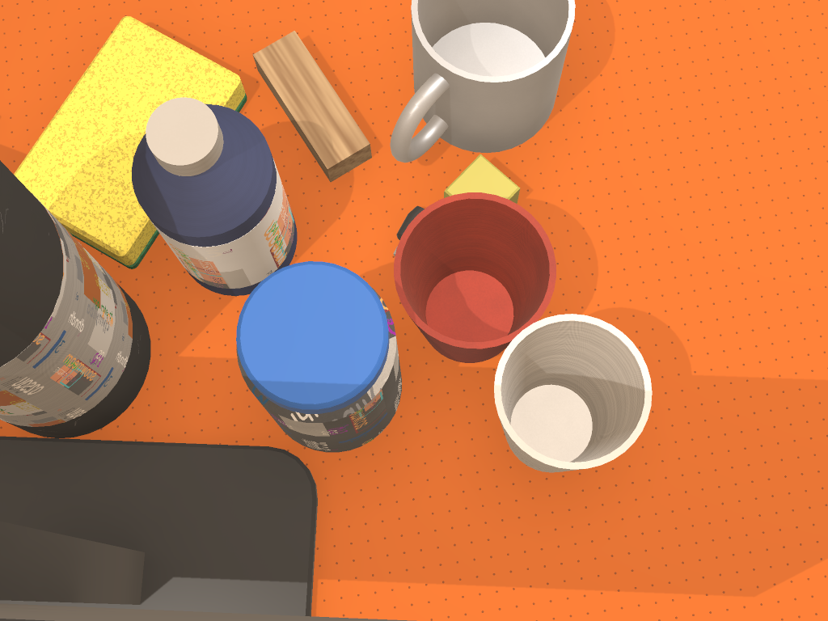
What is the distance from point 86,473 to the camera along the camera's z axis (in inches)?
24.05

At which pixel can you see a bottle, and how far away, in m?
(214, 195), 0.528 m

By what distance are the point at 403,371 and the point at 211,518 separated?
12.1 cm

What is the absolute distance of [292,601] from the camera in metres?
0.594

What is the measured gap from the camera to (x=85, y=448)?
2.014 ft

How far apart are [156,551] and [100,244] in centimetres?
15.6

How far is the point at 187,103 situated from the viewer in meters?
0.509

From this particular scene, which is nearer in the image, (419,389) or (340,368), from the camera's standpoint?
(340,368)

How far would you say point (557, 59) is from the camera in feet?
1.908

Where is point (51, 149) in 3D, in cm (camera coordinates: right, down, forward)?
(-18.7, -8.3, 63.4)

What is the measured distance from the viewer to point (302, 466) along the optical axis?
24.05 inches

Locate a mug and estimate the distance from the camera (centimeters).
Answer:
(483, 52), 66.9 centimeters

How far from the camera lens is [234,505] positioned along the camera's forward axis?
0.606 metres

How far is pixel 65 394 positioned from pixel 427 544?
191 millimetres

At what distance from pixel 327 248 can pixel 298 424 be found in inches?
5.64

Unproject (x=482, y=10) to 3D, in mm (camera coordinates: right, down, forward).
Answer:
(37, -161, 660)

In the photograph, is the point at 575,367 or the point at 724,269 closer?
the point at 575,367

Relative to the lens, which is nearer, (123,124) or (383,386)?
(383,386)

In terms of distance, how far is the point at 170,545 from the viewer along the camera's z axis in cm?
60.2
